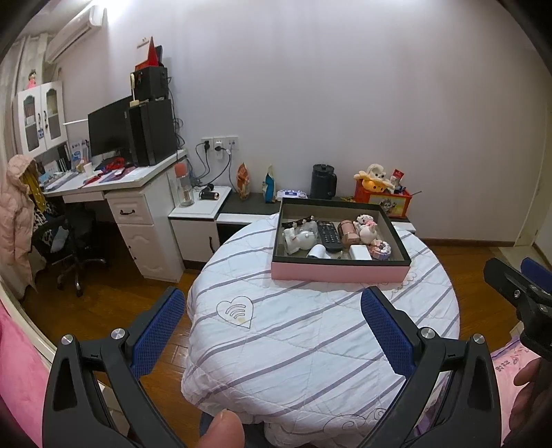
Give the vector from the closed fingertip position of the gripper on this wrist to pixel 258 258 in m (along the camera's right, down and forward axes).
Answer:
(-0.025, 0.034, 0.322)

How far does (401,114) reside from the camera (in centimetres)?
102.1

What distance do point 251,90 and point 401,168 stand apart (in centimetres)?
109.3

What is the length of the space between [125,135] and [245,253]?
130.7 cm

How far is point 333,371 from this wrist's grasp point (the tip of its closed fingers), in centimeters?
22.9

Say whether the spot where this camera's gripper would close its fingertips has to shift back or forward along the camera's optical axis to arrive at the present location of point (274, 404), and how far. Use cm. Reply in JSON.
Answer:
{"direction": "forward", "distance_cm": 8.0}

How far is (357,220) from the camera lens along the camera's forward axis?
1.766 feet

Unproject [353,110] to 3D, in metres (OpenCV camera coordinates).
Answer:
(0.497, -0.697, 1.068)

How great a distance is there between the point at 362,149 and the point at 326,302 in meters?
1.15

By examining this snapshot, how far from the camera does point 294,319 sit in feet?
1.08

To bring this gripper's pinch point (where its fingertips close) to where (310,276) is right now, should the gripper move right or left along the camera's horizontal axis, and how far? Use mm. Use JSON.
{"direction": "right", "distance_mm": 75}

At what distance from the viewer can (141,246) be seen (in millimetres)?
1102

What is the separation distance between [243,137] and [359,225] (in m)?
1.01

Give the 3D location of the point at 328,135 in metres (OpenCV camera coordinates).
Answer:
(0.349, -0.551, 1.181)

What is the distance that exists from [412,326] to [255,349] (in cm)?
27.2

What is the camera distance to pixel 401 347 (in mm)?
62

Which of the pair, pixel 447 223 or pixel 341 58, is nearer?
pixel 341 58

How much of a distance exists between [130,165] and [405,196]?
1669mm

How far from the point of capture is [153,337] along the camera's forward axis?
0.07 m

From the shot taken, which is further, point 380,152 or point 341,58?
point 380,152

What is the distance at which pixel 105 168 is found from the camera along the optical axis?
107.7 centimetres

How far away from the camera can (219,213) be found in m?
1.20

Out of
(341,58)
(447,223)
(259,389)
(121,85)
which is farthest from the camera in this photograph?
(447,223)

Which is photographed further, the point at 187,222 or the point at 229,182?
the point at 229,182

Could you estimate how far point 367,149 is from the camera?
3.905 ft

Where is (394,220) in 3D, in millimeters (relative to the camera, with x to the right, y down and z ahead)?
(753, -39, 1145)

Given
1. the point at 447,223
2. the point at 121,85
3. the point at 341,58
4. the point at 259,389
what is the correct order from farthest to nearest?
the point at 447,223 > the point at 121,85 > the point at 341,58 > the point at 259,389
